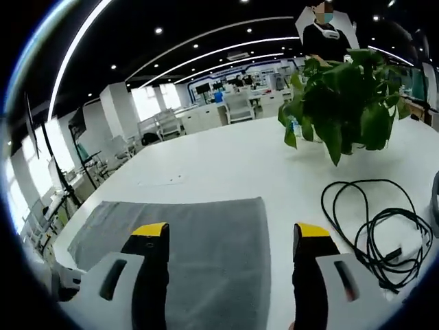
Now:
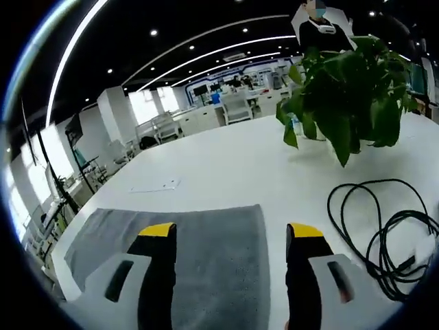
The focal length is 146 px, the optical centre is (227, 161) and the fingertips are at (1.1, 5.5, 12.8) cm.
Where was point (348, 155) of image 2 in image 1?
[339, 156]
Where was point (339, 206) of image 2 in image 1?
[332, 201]
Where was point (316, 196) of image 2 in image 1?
[311, 192]
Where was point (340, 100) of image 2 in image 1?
[336, 107]
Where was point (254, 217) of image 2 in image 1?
[257, 208]
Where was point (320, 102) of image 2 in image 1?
[318, 109]
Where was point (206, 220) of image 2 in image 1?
[213, 210]
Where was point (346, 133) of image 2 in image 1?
[338, 137]
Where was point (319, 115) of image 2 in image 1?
[317, 119]
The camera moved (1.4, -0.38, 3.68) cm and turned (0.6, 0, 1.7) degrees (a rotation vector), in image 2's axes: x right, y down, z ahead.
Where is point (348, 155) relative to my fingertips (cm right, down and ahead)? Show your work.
Match in image 1: (339, 156)
Lens distortion: too large to triangulate
Estimated depth ≈ 17.6 cm
Right of the camera ≈ 19.6 cm
Down from the camera ≈ -0.9 cm
Offset = (right, down, depth) − fingertips = (19.6, -0.9, 17.6) − (1.1, 5.5, 12.8) = (18.5, -6.4, 4.8) cm
Between the fingers? no
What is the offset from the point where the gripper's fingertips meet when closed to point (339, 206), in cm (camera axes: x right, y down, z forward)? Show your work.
Match in image 1: (332, 201)
Lens distortion: too large to triangulate
Estimated depth ≈ 19.6 cm
Right of the camera ≈ 20.4 cm
Down from the camera ≈ 8.2 cm
Offset = (right, down, depth) − fingertips = (20.4, 8.2, 19.6) − (1.1, 5.5, 12.8) = (19.3, 2.7, 6.8) cm
Between the fingers? no
